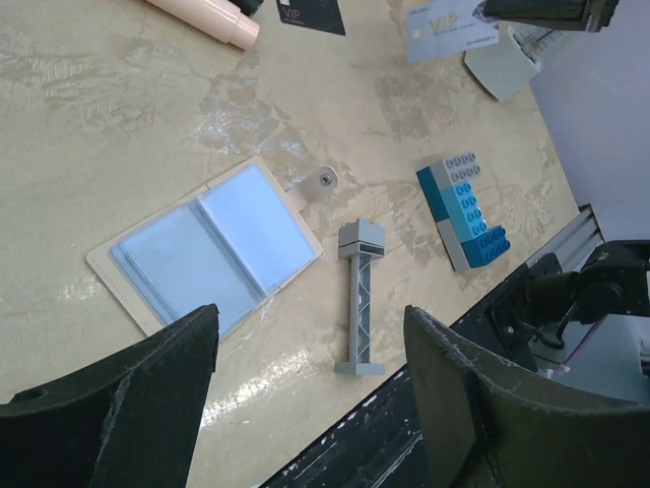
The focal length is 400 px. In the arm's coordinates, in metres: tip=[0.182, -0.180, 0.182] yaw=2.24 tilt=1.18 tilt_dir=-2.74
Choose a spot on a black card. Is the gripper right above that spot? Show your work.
Black card: at (323, 22)
Where the gripper would land: (190, 332)
Error right in the image: about 0.110 m
Error up in the image: about 0.332 m
Image right, in the arm's axes = (cos(yaw), sin(yaw)) = (cos(2.24), sin(2.24)) = (-0.620, 0.784)
Image up, in the arm's axes = (-sin(yaw), cos(yaw)) = (-0.784, -0.620)
Move = error right * image right + error up * image up = 0.110 * (-0.620, 0.784) + 0.332 * (-0.784, -0.620) = (-0.328, -0.120) m
Target = tip + move = (0.182, -0.180) + (-0.328, -0.120) = (-0.146, -0.300) m
Distance to move = sqrt((-0.328)^2 + (-0.120)^2) = 0.349 m
Lined up (within 0.02 m)? 0.349 >= 0.02, so no
